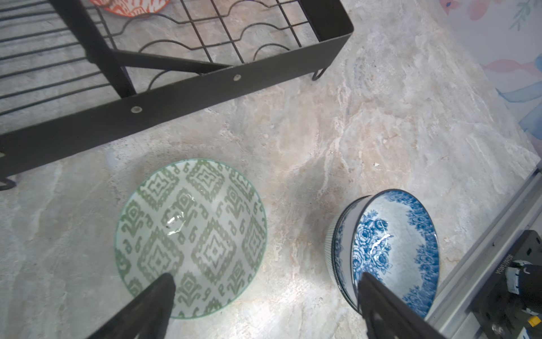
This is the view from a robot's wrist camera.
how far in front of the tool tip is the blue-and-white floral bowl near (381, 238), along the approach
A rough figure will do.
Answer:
10 cm
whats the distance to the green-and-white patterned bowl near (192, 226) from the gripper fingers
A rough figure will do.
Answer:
13 cm
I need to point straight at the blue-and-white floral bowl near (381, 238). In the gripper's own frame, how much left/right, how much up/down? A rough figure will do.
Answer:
right by 13 cm, then down by 7 cm
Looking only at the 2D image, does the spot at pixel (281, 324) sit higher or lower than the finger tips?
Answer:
lower
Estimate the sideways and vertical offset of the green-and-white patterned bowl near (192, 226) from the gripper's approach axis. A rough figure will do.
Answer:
left by 8 cm, then down by 5 cm
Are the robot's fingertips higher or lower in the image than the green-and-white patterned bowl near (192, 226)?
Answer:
lower
